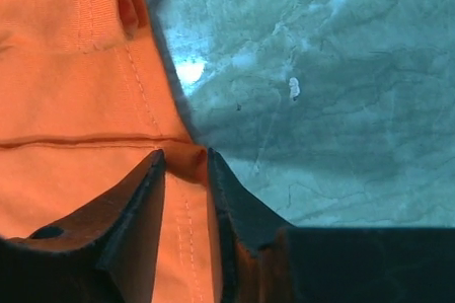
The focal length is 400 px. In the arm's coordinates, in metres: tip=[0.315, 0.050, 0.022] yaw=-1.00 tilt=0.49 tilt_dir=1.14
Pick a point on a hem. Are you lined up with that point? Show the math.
Hem: at (185, 157)
Going straight down, the gripper lands at: (190, 150)
Error right in the image ≈ -0.001 m
Error up in the image ≈ -0.003 m
Image right, in the arm's axes = (cos(yaw), sin(yaw)) = (cos(-1.00), sin(-1.00)) = (0.540, -0.841)
Image up, in the arm's axes = (-sin(yaw), cos(yaw)) = (0.841, 0.540)
Move = error right * image right + error up * image up = -0.001 * (0.540, -0.841) + (-0.003) * (0.841, 0.540) = (-0.003, -0.001) m
Target = tip + move = (0.315, 0.050) + (-0.003, -0.001) = (0.312, 0.049) m
Distance to move = sqrt((-0.003)^2 + (-0.001)^2) = 0.003 m
Lined up (within 0.02 m)? 0.003 < 0.02, so yes
